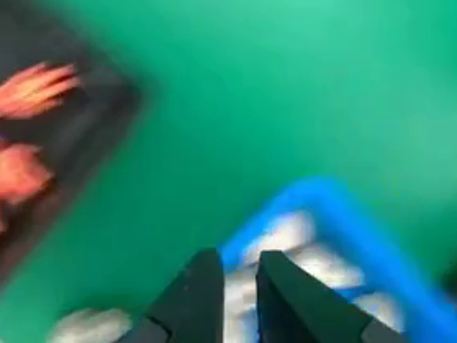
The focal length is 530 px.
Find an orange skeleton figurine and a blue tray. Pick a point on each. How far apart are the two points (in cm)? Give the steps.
Orange skeleton figurine: pixel (23, 97), depth ≈ 23.0 cm
Blue tray: pixel (348, 233), depth ≈ 24.0 cm
Difference in the image plane ≈ 15.5 cm
Depth difference = 24.0 - 23.0 = 1.0 cm
Distance = √(difference in the image plane² + depth difference²) = √(15.5² + 1.0²) = 15.5 cm
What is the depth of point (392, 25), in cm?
23.4
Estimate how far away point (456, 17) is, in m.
0.232
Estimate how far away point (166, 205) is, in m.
0.250
